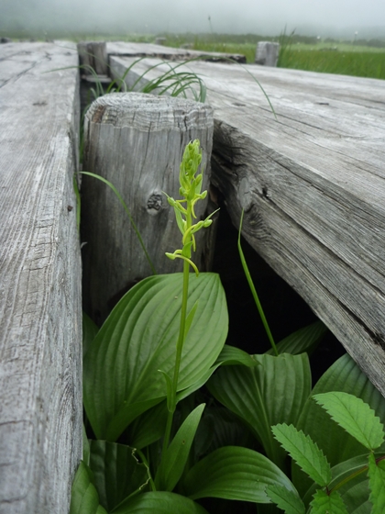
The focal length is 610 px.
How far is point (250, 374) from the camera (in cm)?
66.4
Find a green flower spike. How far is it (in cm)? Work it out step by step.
Pixel: (190, 202)
Edge pixels: (192, 141), (196, 274)
Size in pixels = sqrt((196 - 192)^2 + (274 - 141)^2) = 133 px
Real size: about 9.9 cm
Depth = focal length * real size / size in pixels = 610 * 9.9 / 133 = 45.4 cm
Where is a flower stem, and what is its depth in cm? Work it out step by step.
Pixel: (179, 352)
Edge pixels: (162, 453), (188, 262)
Size in pixels = sqrt((188 - 162)^2 + (453 - 262)^2) = 193 px
Real size: about 14.7 cm
Depth = focal length * real size / size in pixels = 610 * 14.7 / 193 = 46.5 cm
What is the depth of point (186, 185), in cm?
45.2
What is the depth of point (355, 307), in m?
0.557
